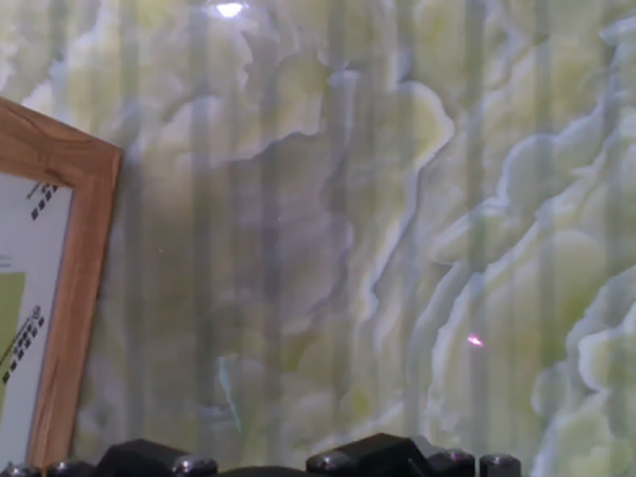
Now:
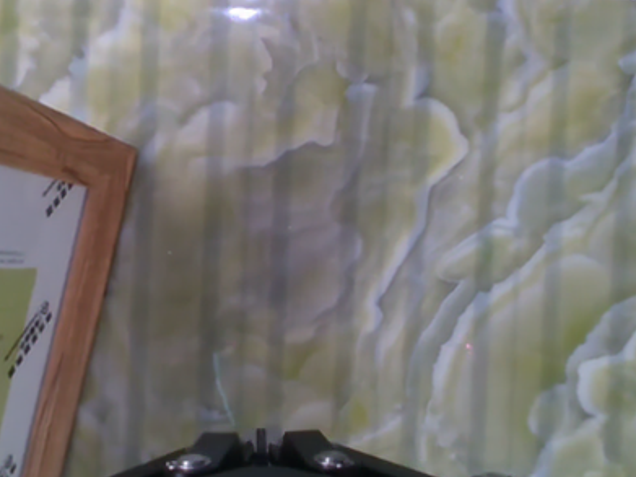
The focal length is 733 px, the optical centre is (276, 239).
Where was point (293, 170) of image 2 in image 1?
[280, 161]
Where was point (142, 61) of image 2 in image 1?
[122, 60]
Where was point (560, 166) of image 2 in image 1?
[548, 142]
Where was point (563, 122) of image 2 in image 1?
[548, 98]
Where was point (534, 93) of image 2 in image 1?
[517, 70]
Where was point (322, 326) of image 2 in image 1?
[318, 316]
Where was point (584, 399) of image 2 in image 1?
[586, 375]
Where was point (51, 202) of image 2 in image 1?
[36, 205]
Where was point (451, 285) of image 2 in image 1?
[445, 268]
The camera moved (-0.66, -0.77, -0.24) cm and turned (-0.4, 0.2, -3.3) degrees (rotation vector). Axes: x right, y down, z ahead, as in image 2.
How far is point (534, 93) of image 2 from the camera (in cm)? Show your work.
Same point in image 1: (517, 70)
Lens distortion: small
Without the rotation = (517, 70) rotated by (0.4, -0.2, 3.3) degrees = (524, 79)
Parallax in y = 79 - 93 = -14 px
Pixels from centre = 79 - 239 = -160 px
Depth = (focal length * move down - pixels from centre * move ahead) / parallax = (733 * (-0.77) - (-160) * (-0.24)) / (-14) = (-564.41 - 38.4) / (-14) = -602.81 / (-14) = 43.1 cm
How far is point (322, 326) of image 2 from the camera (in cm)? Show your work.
Same point in image 1: (318, 316)
Lens distortion: small
Without the rotation = (318, 316) rotated by (0.4, -0.2, 3.3) degrees = (311, 313)
Parallax in y = 313 - 326 = -13 px
Pixels from centre = 313 - 239 = 74 px
Depth = (focal length * move down - pixels from centre * move ahead) / parallax = (733 * (-0.77) - 74 * (-0.24)) / (-13) = (-564.41 - (-17.76)) / (-13) = -546.65 / (-13) = 42.0 cm
